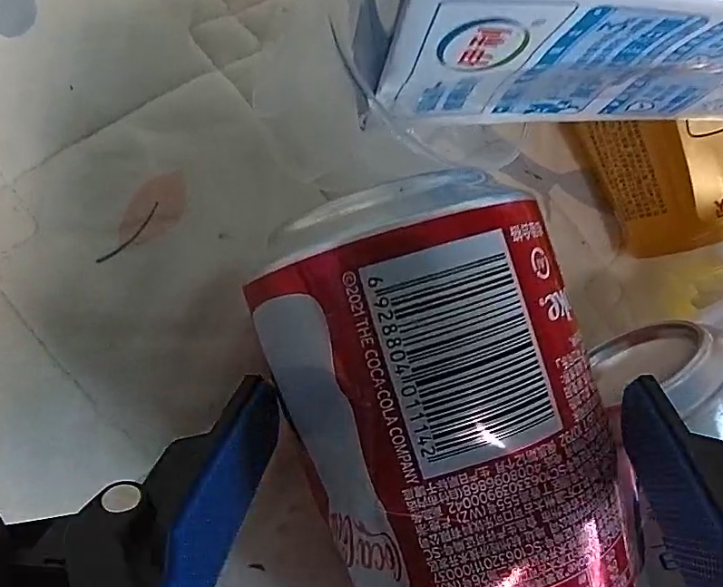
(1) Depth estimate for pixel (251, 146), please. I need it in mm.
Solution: 141
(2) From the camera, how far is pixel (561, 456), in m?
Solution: 0.089
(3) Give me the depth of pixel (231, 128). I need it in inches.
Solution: 5.5
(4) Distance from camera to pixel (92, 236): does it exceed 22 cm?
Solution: no
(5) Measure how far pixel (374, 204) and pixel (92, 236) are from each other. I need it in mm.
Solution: 72
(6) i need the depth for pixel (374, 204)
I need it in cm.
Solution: 9.5
